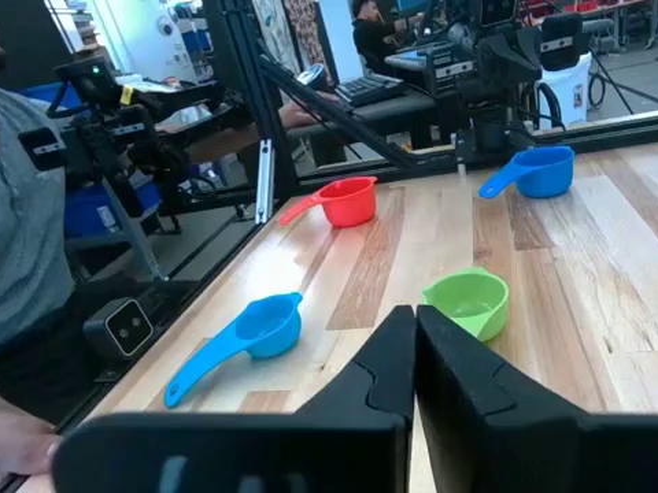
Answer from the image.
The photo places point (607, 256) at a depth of 15.5 in.
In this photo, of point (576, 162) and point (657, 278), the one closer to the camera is point (657, 278).
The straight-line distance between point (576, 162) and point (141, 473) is 28.2 in.
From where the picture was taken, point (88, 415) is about 16.0 in away.
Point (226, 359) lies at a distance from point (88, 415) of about 5.4 in.
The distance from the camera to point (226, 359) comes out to 15.2 in.
